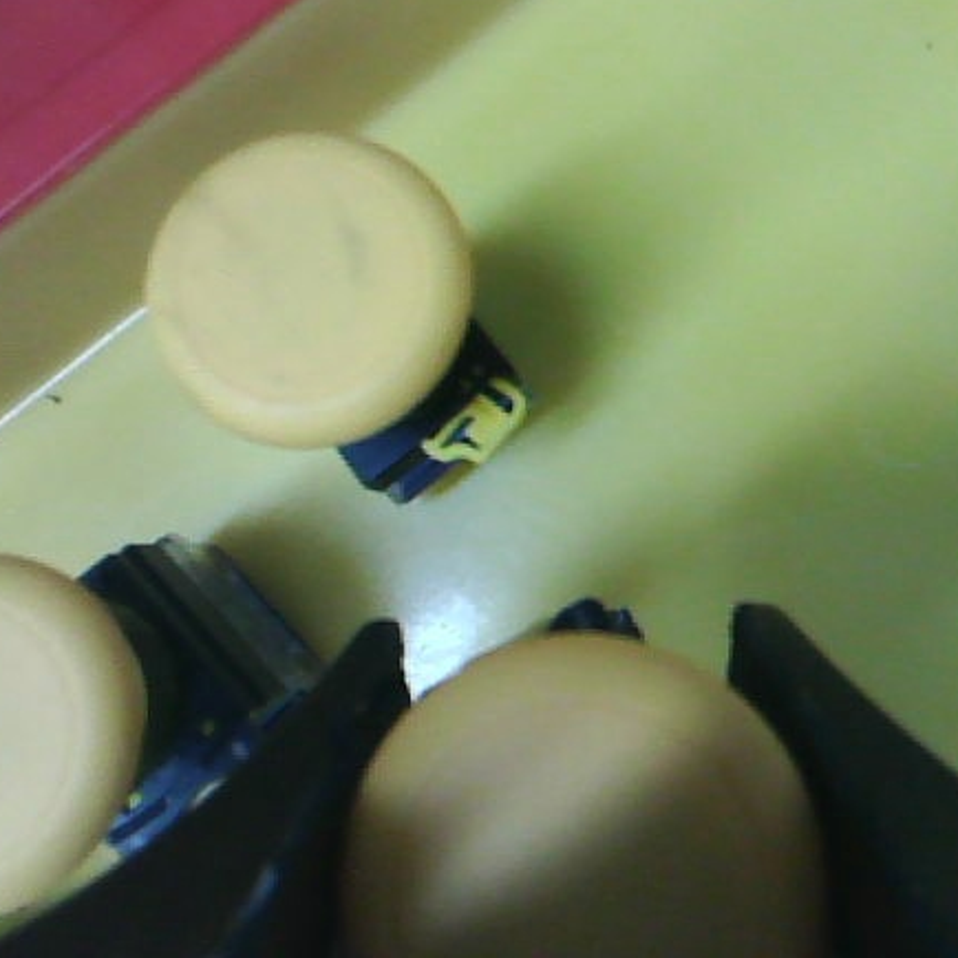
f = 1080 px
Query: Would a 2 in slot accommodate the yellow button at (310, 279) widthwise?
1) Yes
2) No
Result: 1
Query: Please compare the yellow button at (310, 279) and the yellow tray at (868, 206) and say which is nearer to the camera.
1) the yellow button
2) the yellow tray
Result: 1
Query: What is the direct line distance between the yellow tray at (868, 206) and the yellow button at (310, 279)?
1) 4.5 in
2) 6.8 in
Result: 1
